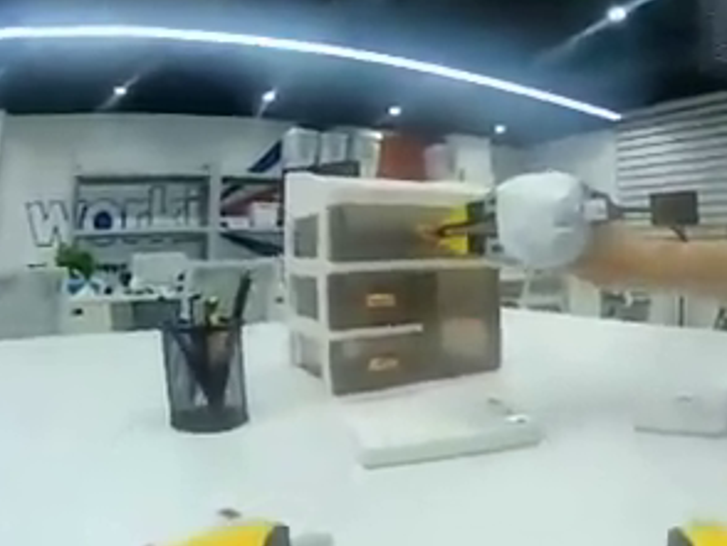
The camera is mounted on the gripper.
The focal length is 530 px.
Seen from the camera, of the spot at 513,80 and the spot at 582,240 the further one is the spot at 513,80.
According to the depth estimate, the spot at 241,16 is 12 ft from the camera.
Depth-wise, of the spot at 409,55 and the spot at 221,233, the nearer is the spot at 409,55.
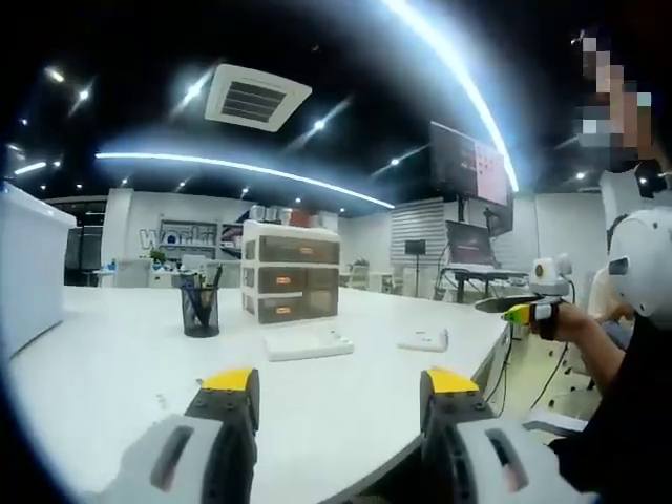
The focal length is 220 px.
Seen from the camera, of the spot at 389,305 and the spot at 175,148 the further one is the spot at 175,148.
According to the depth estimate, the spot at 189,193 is 14 ft from the camera.
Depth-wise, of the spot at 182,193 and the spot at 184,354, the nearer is the spot at 184,354.
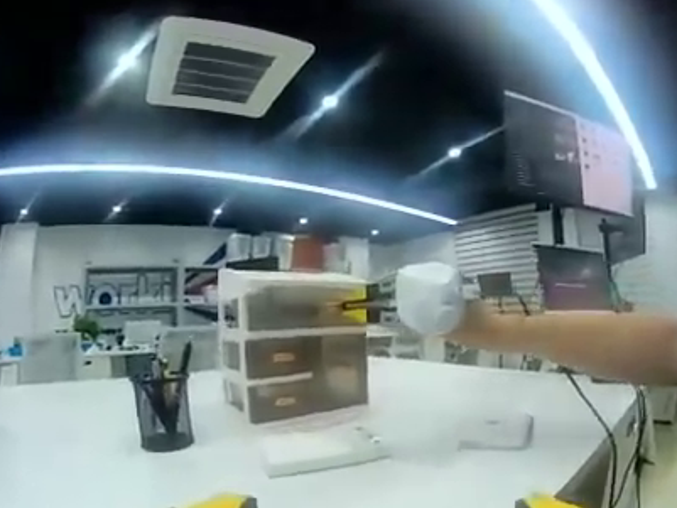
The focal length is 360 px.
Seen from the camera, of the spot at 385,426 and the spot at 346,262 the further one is the spot at 346,262.
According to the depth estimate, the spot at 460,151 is 12 ft from the camera.
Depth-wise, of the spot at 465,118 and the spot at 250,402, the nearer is the spot at 250,402.
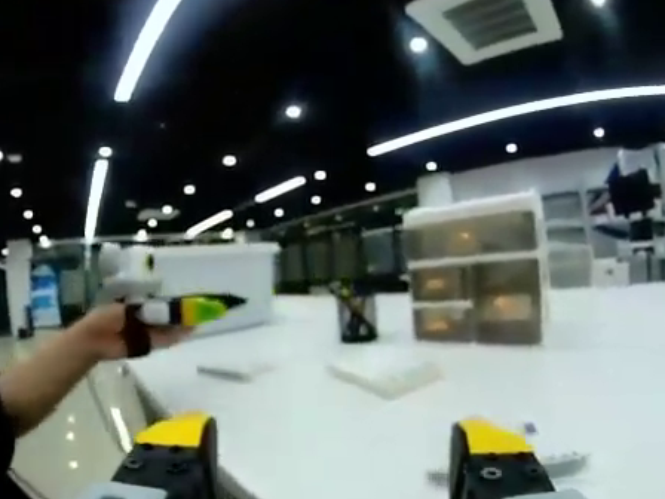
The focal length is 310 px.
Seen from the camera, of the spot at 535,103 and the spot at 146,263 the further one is the spot at 535,103.
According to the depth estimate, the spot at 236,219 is 20 ft from the camera.
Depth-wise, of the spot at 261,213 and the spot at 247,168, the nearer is the spot at 247,168.
